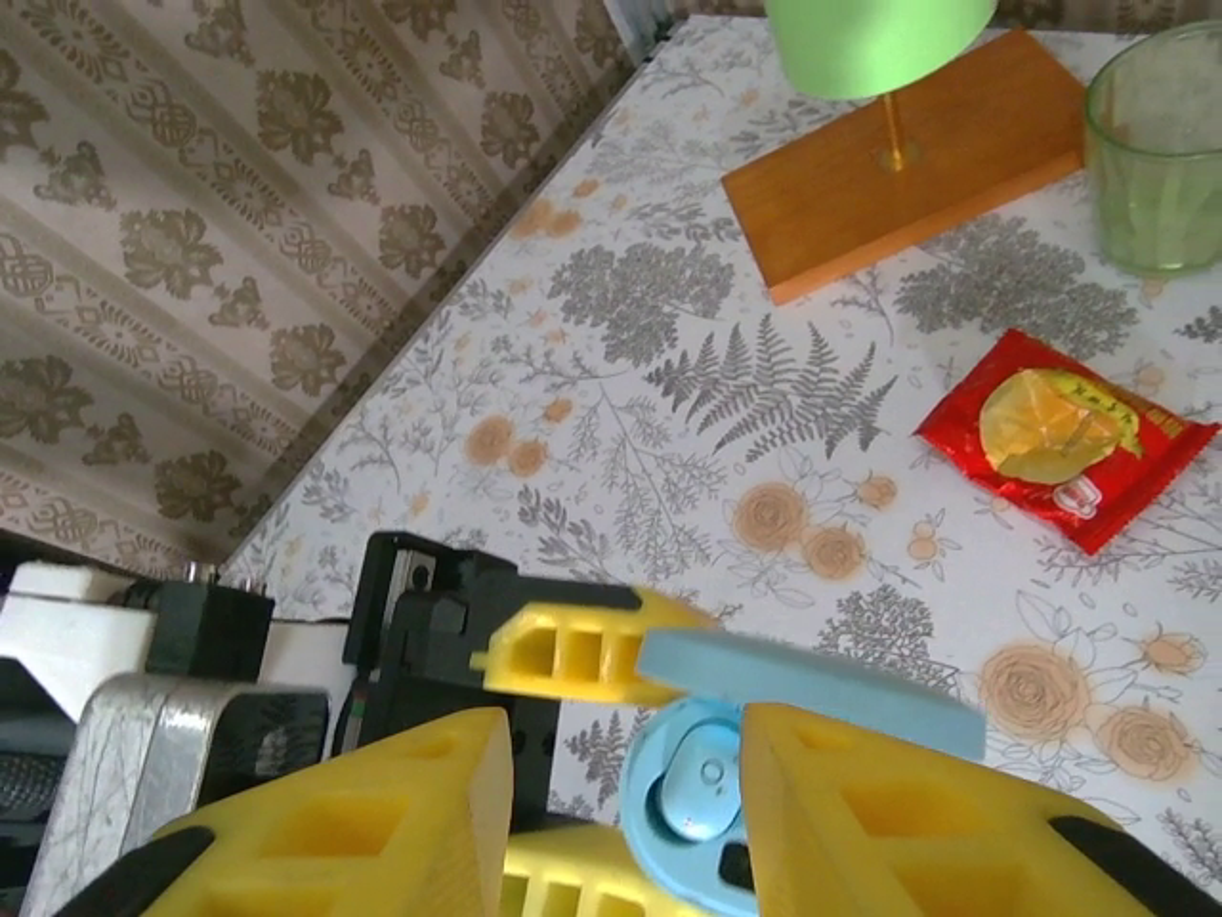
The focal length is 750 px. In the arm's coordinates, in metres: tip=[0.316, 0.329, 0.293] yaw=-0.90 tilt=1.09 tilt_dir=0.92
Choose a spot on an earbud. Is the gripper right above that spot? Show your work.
Earbud: at (699, 780)
Going straight down, the gripper lands at: (907, 887)
Error right in the image ≈ -0.008 m
Error up in the image ≈ 0.005 m
Image right, in the arm's axes = (cos(yaw), sin(yaw)) = (cos(-0.90), sin(-0.90)) = (0.622, -0.783)
Image up, in the arm's axes = (-sin(yaw), cos(yaw)) = (0.783, 0.622)
Move = error right × image right + error up × image up = -0.008 × (0.622, -0.783) + 0.005 × (0.783, 0.622) = (-0.001, 0.009) m
Target = tip + move = (0.316, 0.329) + (-0.001, 0.009) = (0.315, 0.338) m
Distance to move = √((-0.001)² + 0.009²) = 0.009 m
Lined up (within 0.02 m)? 0.009 < 0.02, so yes
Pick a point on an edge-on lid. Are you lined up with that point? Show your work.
Edge-on lid: at (812, 686)
Going straight down, the gripper lands at: (907, 887)
Error right in the image ≈ 0.019 m, after correcting for the viewing angle (in raw pixels, the point is left of the landing spot)
Error up in the image ≈ 0.012 m
Image right, in the arm's axes = (cos(yaw), sin(yaw)) = (cos(-0.90), sin(-0.90)) = (0.622, -0.783)
Image up, in the arm's axes = (-sin(yaw), cos(yaw)) = (0.783, 0.622)
Move = error right × image right + error up × image up = 0.019 × (0.622, -0.783) + 0.012 × (0.783, 0.622) = (0.021, -0.007) m
Target = tip + move = (0.316, 0.329) + (0.021, -0.007) = (0.337, 0.322) m
Distance to move = √(0.021² + (-0.007)²) = 0.022 m
Lined up (within 0.02 m)? 0.022 ≥ 0.02, so no
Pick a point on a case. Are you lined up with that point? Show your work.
Case: at (659, 860)
Going straight down, the gripper lands at: (907, 887)
Error right in the image ≈ -0.020 m
Error up in the image ≈ -0.007 m, after correcting for the viewing angle (in raw pixels, the point is above the landing spot)
Image right, in the arm's axes = (cos(yaw), sin(yaw)) = (cos(-0.90), sin(-0.90)) = (0.622, -0.783)
Image up, in the arm's axes = (-sin(yaw), cos(yaw)) = (0.783, 0.622)
Move = error right × image right + error up × image up = -0.020 × (0.622, -0.783) + (-0.007) × (0.783, 0.622) = (-0.018, 0.011) m
Target = tip + move = (0.316, 0.329) + (-0.018, 0.011) = (0.298, 0.340) m
Distance to move = √((-0.018)² + 0.011²) = 0.021 m
Lined up (within 0.02 m)? 0.021 ≥ 0.02, so no
